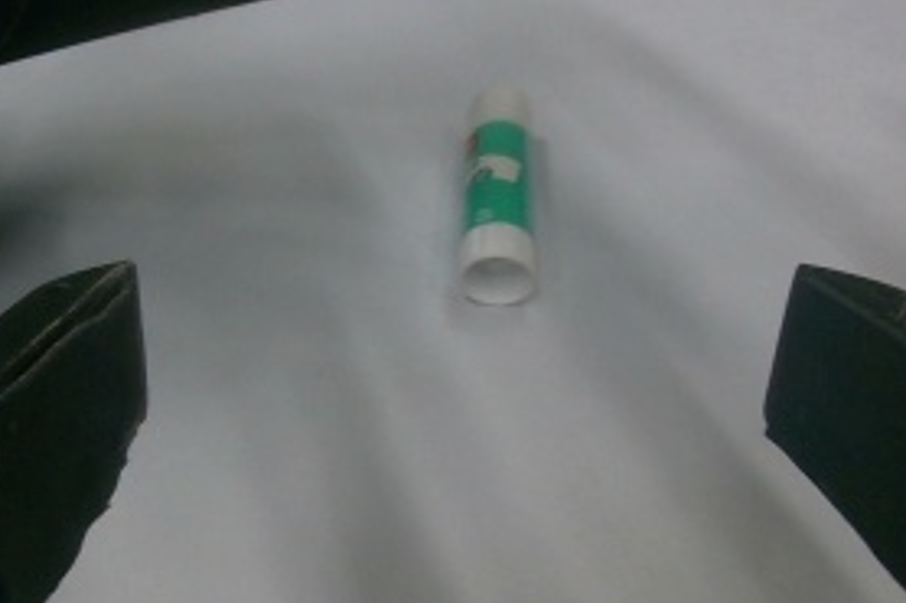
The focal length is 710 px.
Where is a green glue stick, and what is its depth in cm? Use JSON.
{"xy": [496, 236], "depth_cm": 22.5}
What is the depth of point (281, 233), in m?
0.272
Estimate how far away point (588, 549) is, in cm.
17.9
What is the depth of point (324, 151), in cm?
30.6
